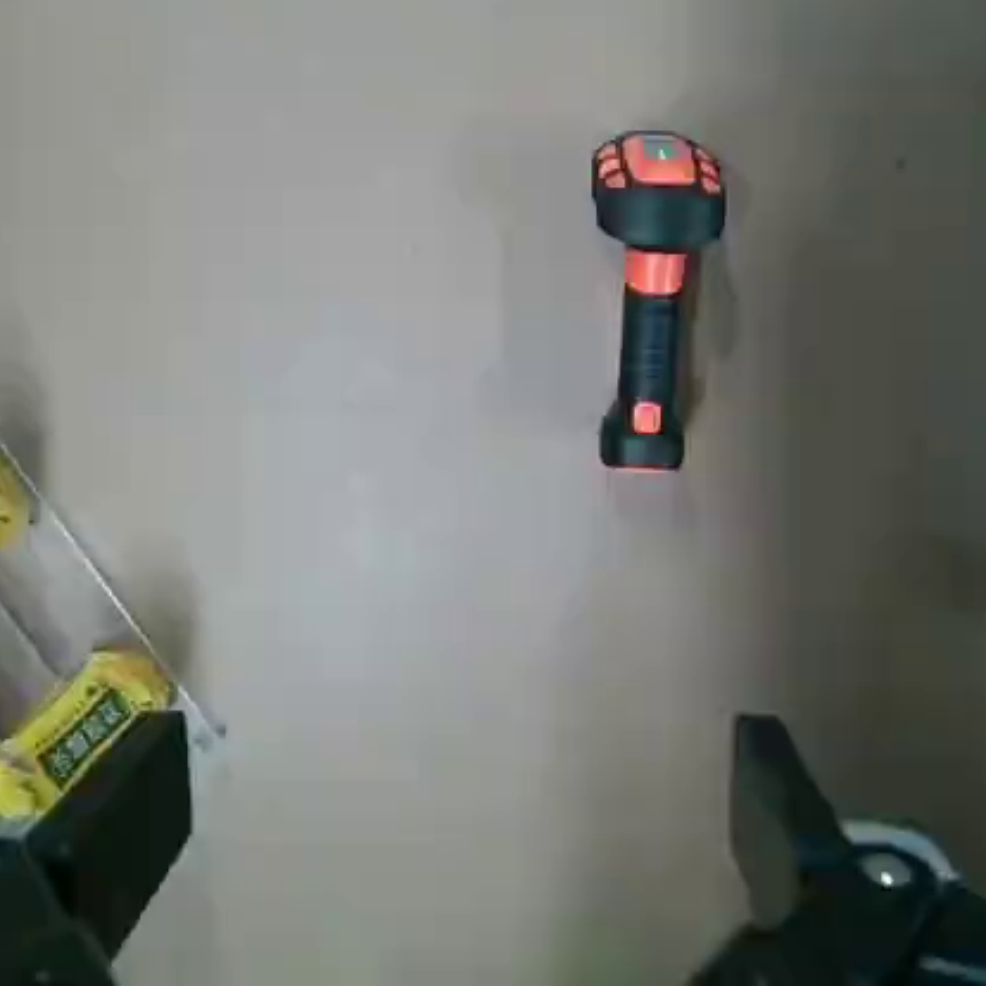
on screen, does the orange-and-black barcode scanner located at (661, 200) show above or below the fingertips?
above
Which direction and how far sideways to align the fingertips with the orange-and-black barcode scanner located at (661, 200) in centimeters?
right 7.8 cm
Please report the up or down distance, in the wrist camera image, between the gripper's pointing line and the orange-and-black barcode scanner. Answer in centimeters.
up 12.6 cm
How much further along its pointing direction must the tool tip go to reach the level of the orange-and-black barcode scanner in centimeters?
33.6 cm
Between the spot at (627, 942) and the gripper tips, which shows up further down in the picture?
the spot at (627, 942)
